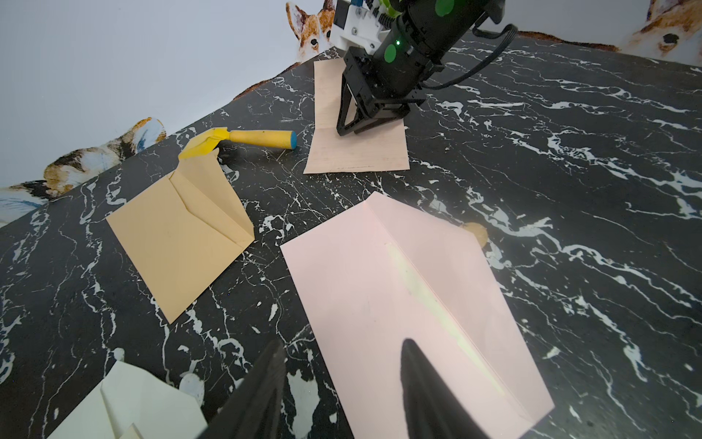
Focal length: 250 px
[request] How far away from the fingertips is the pink envelope at (379, 284)? Use meters. No need to be exact.
[reply] 0.14 m
